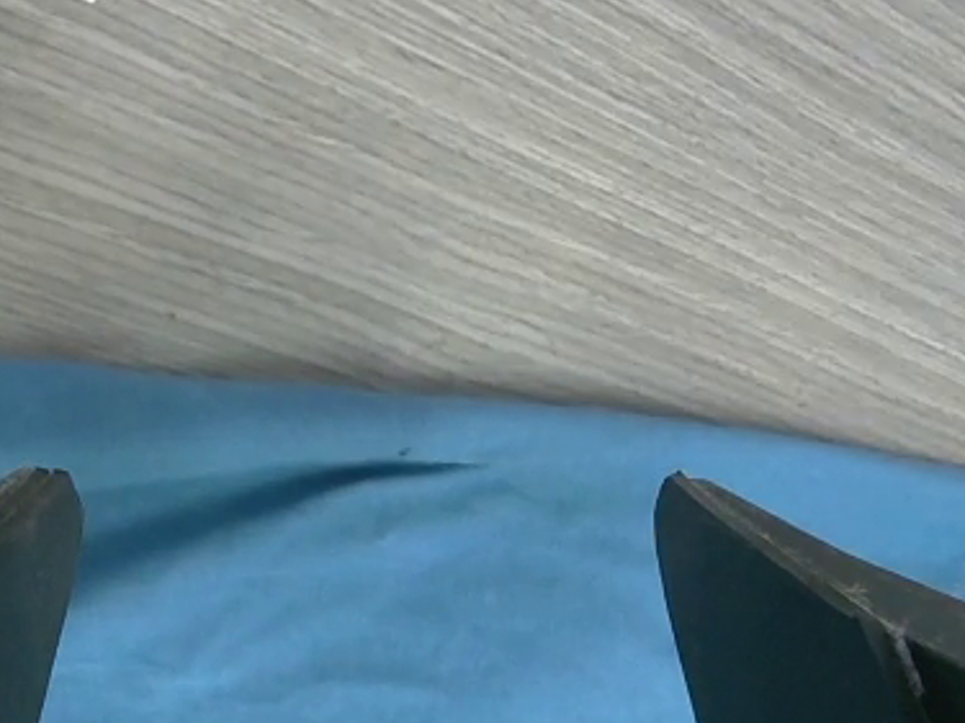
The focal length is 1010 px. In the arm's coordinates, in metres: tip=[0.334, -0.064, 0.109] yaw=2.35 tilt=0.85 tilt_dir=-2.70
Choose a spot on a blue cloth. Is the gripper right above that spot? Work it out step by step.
Blue cloth: at (413, 675)
Where the gripper would land: (234, 421)
Offset right in the image ≈ 0.044 m
Offset up in the image ≈ -0.066 m
Image right, in the arm's axes = (cos(yaw), sin(yaw)) = (cos(2.35), sin(2.35)) = (-0.703, 0.711)
Image up, in the arm's axes = (-sin(yaw), cos(yaw)) = (-0.711, -0.703)
Move = offset right * image right + offset up * image up = 0.044 * (-0.703, 0.711) + (-0.066) * (-0.711, -0.703) = (0.016, 0.078) m
Target = tip + move = (0.334, -0.064) + (0.016, 0.078) = (0.350, 0.014) m
Distance to move = sqrt(0.016^2 + 0.078^2) = 0.080 m
Lined up (within 0.02 m)? 0.080 >= 0.02, so no
